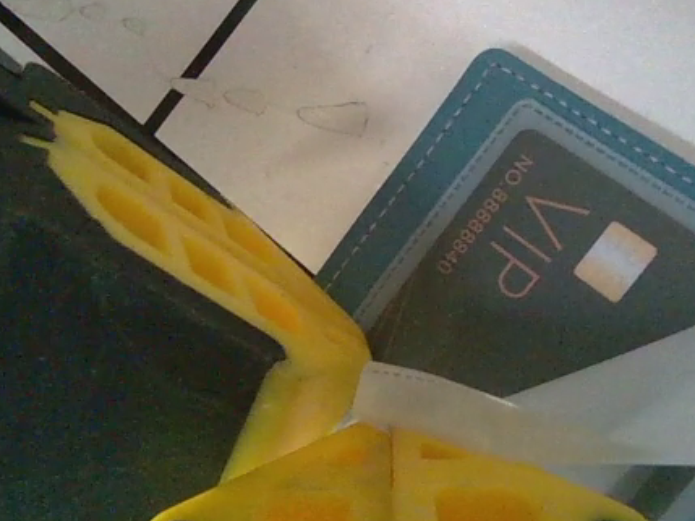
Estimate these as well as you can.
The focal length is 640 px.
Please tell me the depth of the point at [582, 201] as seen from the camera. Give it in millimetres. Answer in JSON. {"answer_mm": 109}
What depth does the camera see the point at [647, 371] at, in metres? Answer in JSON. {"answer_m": 0.099}
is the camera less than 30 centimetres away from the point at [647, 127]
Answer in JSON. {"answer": true}
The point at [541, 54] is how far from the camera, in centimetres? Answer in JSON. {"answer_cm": 11.9}
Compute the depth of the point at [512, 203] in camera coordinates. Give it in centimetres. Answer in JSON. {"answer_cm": 11.3}
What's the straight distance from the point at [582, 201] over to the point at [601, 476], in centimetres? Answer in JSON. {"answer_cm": 4.5}
